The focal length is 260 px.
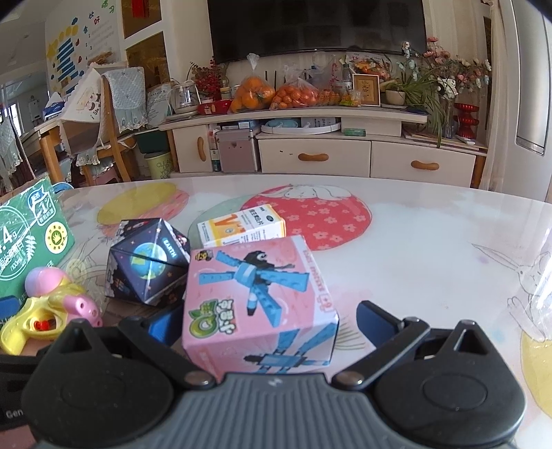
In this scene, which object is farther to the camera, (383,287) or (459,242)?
(459,242)

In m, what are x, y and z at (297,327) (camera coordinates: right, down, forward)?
(0.009, 0.035, 0.100)

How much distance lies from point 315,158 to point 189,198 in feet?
2.918

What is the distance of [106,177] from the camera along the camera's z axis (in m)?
1.646

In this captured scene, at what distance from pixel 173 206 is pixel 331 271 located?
0.731 ft

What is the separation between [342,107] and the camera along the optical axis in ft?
3.290

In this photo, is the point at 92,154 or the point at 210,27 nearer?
the point at 210,27

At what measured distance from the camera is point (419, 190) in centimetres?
28.2

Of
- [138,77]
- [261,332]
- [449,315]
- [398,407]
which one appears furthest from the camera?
[138,77]

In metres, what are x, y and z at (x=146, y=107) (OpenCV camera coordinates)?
(-0.856, -0.898, 1.388)

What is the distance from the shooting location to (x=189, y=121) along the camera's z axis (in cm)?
118.2

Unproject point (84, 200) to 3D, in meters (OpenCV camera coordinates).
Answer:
(-0.379, -0.082, 0.404)

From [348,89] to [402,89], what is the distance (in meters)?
0.279

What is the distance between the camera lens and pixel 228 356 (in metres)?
0.103

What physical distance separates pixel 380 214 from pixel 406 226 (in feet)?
0.104

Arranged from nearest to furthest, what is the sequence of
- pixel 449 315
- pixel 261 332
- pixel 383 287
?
pixel 261 332, pixel 449 315, pixel 383 287

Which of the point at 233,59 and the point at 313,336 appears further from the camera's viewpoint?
the point at 233,59

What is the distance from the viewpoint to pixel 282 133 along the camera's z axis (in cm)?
112.0

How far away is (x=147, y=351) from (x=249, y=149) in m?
1.204

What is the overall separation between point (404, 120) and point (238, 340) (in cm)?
114.0

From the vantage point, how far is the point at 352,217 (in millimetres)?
247

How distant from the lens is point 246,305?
0.110 m

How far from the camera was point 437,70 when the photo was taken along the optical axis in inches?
33.07
